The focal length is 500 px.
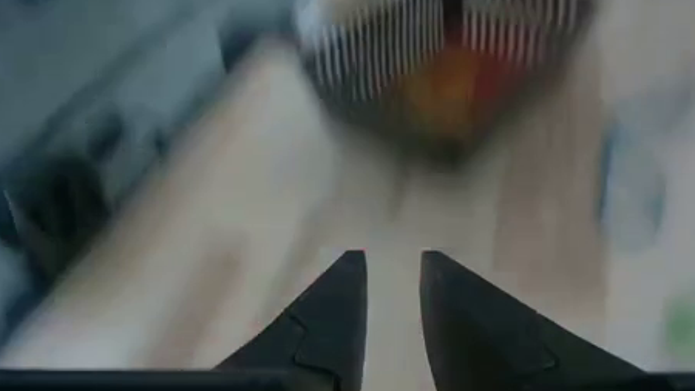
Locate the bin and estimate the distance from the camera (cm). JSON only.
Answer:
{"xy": [447, 71], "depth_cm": 30.0}

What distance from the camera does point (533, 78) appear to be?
0.782 feet

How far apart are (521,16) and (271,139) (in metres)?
0.174

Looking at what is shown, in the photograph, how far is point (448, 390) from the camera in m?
0.087

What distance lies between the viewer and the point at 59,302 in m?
0.223

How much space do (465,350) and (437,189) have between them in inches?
6.67

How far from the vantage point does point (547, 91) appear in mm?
284

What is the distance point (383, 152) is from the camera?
26.7 centimetres

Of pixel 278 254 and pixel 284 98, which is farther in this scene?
pixel 284 98

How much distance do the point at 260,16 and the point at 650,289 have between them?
319mm

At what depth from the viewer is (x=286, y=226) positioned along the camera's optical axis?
238mm

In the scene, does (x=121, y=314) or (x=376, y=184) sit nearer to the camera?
(x=121, y=314)

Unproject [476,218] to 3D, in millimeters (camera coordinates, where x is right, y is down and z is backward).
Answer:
(58, 10, -227)

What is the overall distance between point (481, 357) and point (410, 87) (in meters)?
0.238

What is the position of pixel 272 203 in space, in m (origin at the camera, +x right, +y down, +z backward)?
(-0.037, 0.004, -0.250)

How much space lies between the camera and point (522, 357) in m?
0.063

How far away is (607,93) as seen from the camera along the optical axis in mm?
279

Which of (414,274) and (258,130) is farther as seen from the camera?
(258,130)
